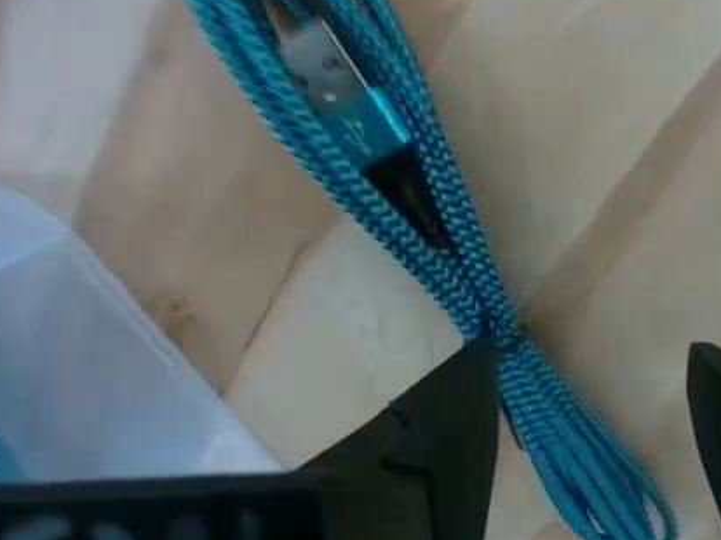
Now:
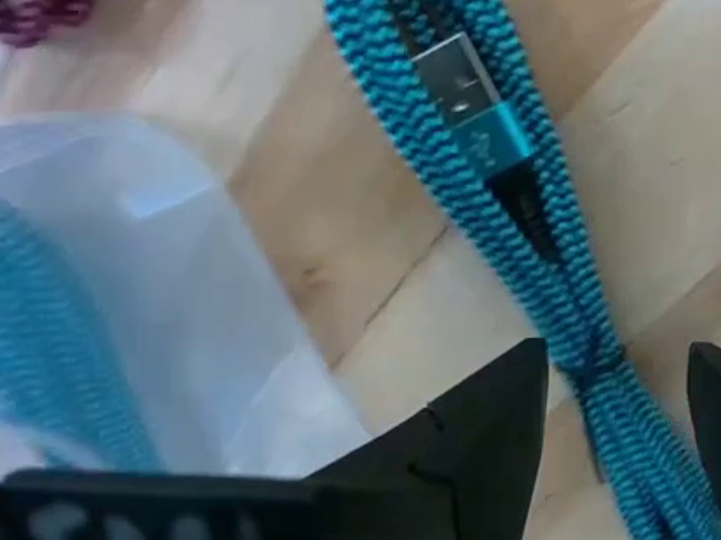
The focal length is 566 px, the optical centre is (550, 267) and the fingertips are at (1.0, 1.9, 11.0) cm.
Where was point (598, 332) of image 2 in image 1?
[495, 313]
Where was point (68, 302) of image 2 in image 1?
out of view
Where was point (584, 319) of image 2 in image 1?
[479, 301]
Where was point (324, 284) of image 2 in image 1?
[191, 318]
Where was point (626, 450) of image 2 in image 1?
[536, 424]
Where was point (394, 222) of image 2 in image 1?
[252, 242]
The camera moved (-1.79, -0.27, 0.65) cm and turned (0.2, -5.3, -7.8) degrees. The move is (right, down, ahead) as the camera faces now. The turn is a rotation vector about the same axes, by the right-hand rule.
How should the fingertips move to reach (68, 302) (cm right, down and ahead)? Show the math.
In image 1: out of view, so can't triangulate
Estimated depth ≈ 11.4 cm
Right of the camera = (x - centre x) · depth / focal length = (68 - 550) · 11.4 / 566 = -9.7 cm
Down from the camera = (y - centre y) · depth / focal length = (302 - 267) · 11.4 / 566 = 0.7 cm
From the fingertips = (right, down, depth) - fingertips = (-9.7, 0.7, 11.4) - (1.0, 1.9, 11.0) = (-10.7, -1.2, 0.4) cm
Would closing now pinch that exact spot? no
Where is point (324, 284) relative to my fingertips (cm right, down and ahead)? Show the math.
In image 1: (191, 318)
Lens distortion: small
Corrected for the turn = (191, 318) rotated by (-0.2, 5.3, 7.8) degrees = (257, 274)
Shift in x = 257 - 324 = -67 px
Pixels from centre = 257 - 550 = -293 px
Depth = (focal length · move right - pixels from centre · move ahead) / shift = (566 · (-1.79) - (-293) · 0.65) / (-67) = (-1013.14 - (-190.45)) / (-67) = -822.69 / (-67) = 12.3 cm
Right of the camera = (x - centre x) · depth / focal length = (324 - 550) · 12.3 / 566 = -4.9 cm
Down from the camera = (y - centre y) · depth / focal length = (284 - 267) · 12.3 / 566 = 0.4 cm
From the fingertips = (right, down, depth) - fingertips = (-4.9, 0.4, 12.3) - (1.0, 1.9, 11.0) = (-5.9, -1.5, 1.3) cm
Would closing now pinch that exact spot? no
